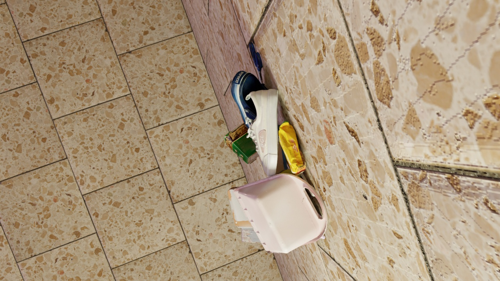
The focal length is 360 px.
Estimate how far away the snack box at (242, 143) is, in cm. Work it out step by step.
Opposite edges: (232, 130), (252, 162)
True span parallel to the image plane: about 12.3 cm
Span in the image = sqrt((252 - 232)^2 + (162 - 130)^2) = 38 px
Distance = focal length * true span / span in the image = 360 * 12.3 / 38 = 116.5 cm
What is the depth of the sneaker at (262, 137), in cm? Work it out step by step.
Opposite edges: (262, 90), (268, 176)
True span parallel to the image plane: about 23.2 cm
Span in the image = sqrt((268 - 262)^2 + (176 - 90)^2) = 86 px
Distance = focal length * true span / span in the image = 360 * 23.2 / 86 = 97.1 cm
